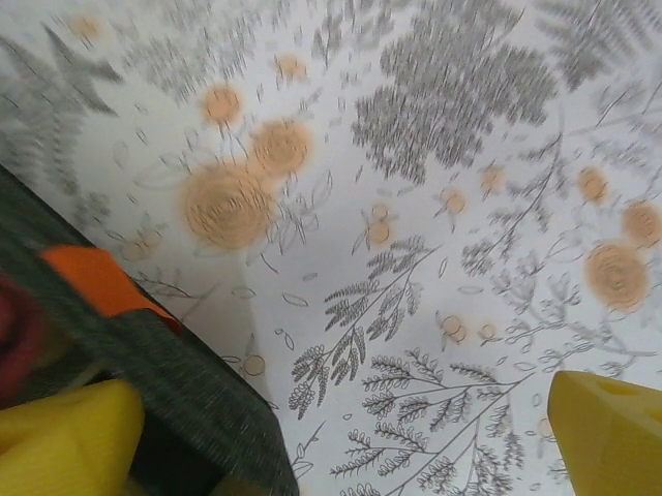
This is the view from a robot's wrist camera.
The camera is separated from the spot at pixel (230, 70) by 217mm.
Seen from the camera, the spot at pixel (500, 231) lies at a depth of 223mm.
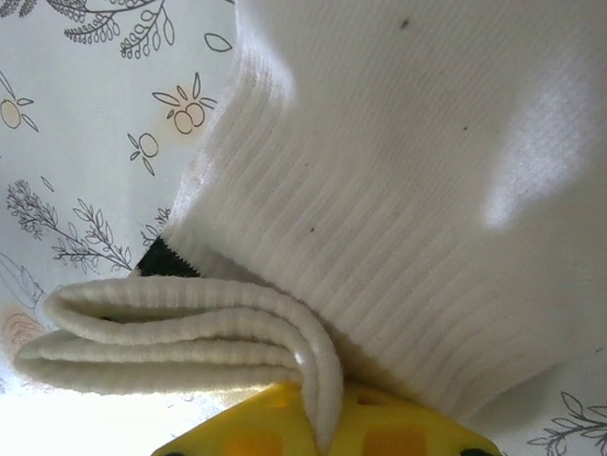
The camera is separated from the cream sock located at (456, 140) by 66mm.
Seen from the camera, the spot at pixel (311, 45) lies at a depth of 71mm.
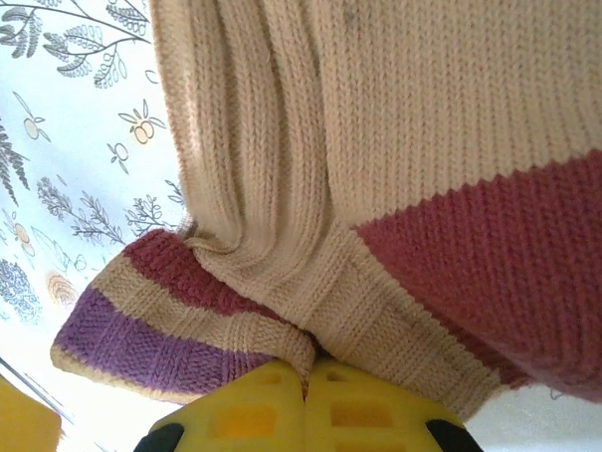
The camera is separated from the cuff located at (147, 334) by 90mm.
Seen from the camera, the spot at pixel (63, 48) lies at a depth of 117mm.
